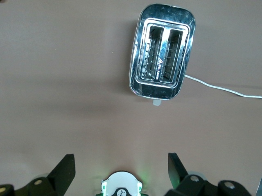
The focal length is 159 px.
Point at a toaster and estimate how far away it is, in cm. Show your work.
Location: (161, 50)
Edges: (132, 47), (189, 57)
Span in the image = sqrt((189 - 132)^2 + (57 - 47)^2) = 58 px
Physical span ≈ 15.4 cm
Distance from the camera = focal length * physical span / span in the image = 159 * 15.4 / 58 = 42.2 cm
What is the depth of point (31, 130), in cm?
65.7
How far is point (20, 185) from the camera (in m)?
0.729
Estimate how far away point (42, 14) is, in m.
0.546
